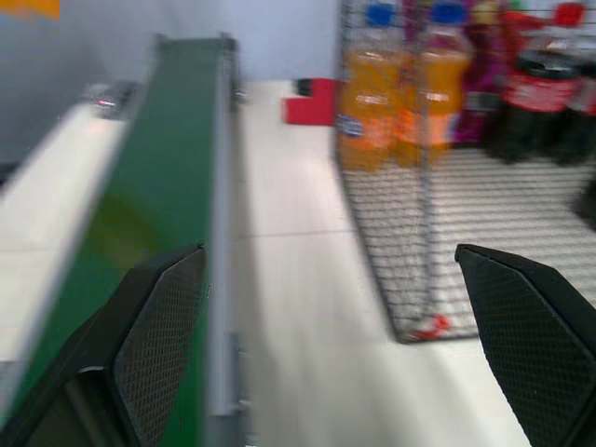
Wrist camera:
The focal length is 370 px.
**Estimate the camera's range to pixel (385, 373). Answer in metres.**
about 0.251 metres

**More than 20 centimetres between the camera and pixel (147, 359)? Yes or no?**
no

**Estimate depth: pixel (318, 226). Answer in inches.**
about 14.5 inches

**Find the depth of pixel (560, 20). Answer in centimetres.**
about 35.9 centimetres

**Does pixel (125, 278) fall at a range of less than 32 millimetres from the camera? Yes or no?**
no

